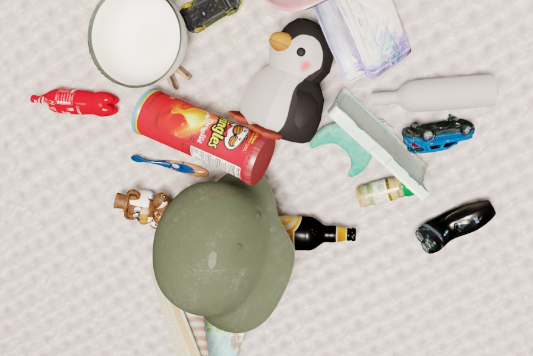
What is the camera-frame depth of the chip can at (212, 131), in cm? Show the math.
Edge pixels: (136, 105), (268, 166)
Real span across the view ≈ 23.4 cm
Span in pixels = √((268 − 136)² + (166 − 105)²) = 145 px
Focal length ≈ 550 px
Depth = focal length × real span ÷ span in pixels = 550 × 23.4 ÷ 145 = 88.8 cm
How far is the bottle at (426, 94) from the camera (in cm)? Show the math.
Edge pixels: (369, 99), (497, 88)
Real span across the view ≈ 20.6 cm
Span in pixels = √((497 − 369)² + (99 − 88)²) = 128 px
Depth = focal length × real span ÷ span in pixels = 550 × 20.6 ÷ 128 = 88.5 cm
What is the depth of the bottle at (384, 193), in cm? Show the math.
Edge pixels: (359, 204), (410, 191)
Real span across the view ≈ 9.1 cm
Span in pixels = √((410 − 359)² + (204 − 191)²) = 53 px
Depth = focal length × real span ÷ span in pixels = 550 × 9.1 ÷ 53 = 94.4 cm
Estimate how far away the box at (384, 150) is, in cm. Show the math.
Edge pixels: (331, 105), (428, 194)
Real span across the view ≈ 20.8 cm
Span in pixels = √((428 − 331)² + (194 − 105)²) = 132 px
Depth = focal length × real span ÷ span in pixels = 550 × 20.8 ÷ 132 = 86.7 cm
